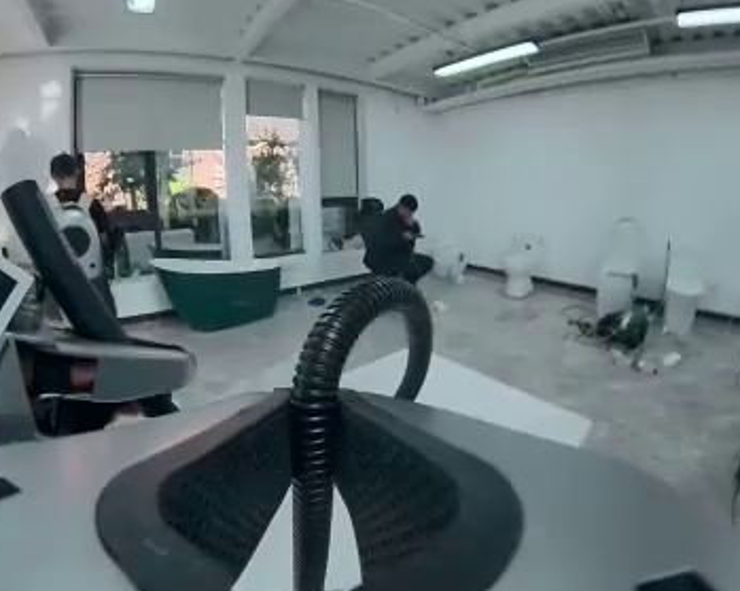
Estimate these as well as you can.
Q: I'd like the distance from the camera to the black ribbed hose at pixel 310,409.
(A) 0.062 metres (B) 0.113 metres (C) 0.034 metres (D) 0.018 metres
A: (B) 0.113 metres
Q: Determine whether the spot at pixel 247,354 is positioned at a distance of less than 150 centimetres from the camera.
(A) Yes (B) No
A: (B) No
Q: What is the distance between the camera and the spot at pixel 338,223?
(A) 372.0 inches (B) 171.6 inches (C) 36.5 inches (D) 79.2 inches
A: (B) 171.6 inches
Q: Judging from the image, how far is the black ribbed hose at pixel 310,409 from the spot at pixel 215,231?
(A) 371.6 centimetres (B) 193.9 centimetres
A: (A) 371.6 centimetres
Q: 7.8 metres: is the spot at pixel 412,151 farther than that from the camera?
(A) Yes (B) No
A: (B) No
